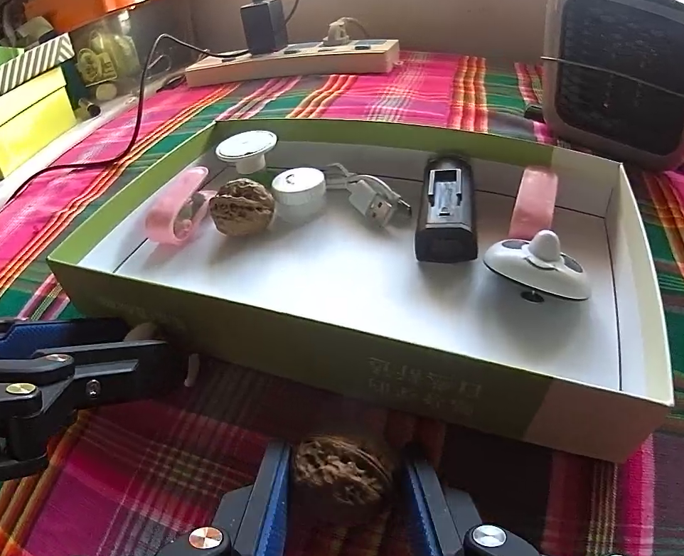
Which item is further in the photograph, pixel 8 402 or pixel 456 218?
pixel 456 218

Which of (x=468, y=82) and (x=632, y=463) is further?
(x=468, y=82)

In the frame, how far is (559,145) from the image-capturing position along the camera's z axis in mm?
275

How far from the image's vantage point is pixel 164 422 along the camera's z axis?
0.14 metres

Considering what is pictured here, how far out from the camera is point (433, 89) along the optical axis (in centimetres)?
38.0

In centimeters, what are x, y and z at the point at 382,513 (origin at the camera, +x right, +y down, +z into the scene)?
(1.1, 6.1, 10.2)

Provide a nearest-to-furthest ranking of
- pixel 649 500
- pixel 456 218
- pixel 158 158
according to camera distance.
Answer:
pixel 649 500 < pixel 456 218 < pixel 158 158

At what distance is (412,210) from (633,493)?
0.533 feet

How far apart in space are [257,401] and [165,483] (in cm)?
4.3

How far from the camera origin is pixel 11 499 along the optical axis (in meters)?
0.12

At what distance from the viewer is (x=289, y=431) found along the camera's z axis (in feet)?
0.45

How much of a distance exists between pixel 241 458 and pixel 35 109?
1.798 ft

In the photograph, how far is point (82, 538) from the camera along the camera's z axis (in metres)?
0.11

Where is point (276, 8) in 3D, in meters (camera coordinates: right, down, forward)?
(-0.075, -0.326, 0.448)

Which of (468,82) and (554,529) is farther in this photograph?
(468,82)

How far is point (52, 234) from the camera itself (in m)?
0.27

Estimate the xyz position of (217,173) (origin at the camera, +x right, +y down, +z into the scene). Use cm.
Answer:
(-8.1, -7.0, 27.5)

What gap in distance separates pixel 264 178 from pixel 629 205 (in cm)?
18.7

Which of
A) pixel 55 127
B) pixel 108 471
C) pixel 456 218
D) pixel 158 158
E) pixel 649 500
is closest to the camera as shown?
pixel 649 500

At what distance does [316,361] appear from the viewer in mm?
134

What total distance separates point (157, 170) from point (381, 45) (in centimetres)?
32.9

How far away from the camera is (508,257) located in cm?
15.7
